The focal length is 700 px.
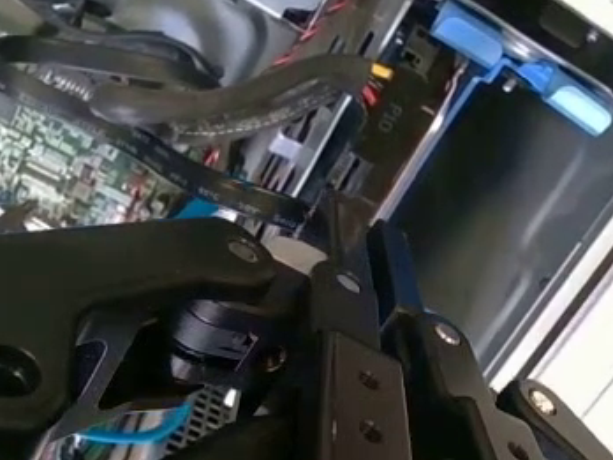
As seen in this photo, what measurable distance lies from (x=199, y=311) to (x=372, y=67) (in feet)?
0.276

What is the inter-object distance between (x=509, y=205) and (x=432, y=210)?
5.6 cm

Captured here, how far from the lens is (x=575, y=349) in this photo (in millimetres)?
363

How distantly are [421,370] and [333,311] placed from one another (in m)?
0.019

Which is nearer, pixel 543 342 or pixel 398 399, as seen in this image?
pixel 398 399

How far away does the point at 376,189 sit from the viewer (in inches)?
7.10

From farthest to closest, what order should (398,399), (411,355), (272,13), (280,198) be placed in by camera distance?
(272,13) → (280,198) → (411,355) → (398,399)

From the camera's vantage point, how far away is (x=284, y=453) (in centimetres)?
8.5

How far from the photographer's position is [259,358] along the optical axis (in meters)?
0.113

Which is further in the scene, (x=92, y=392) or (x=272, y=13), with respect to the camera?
(x=272, y=13)

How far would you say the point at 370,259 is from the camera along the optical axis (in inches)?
5.97

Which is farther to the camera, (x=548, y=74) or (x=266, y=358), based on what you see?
(x=548, y=74)

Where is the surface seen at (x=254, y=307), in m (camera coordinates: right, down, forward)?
(-0.008, 0.012, 0.109)

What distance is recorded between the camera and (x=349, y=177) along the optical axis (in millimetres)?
180

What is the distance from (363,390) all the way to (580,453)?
40 millimetres

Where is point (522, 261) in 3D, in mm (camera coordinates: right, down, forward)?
(64, 9, 204)

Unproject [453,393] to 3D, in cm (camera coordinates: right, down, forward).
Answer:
(2.3, 2.5, 10.6)

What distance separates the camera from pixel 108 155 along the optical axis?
310 millimetres

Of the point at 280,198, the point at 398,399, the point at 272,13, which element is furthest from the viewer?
the point at 272,13

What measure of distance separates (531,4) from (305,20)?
7.6 centimetres

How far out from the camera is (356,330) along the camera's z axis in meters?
0.108

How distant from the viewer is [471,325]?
0.212 meters

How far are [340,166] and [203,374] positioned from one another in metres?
0.085
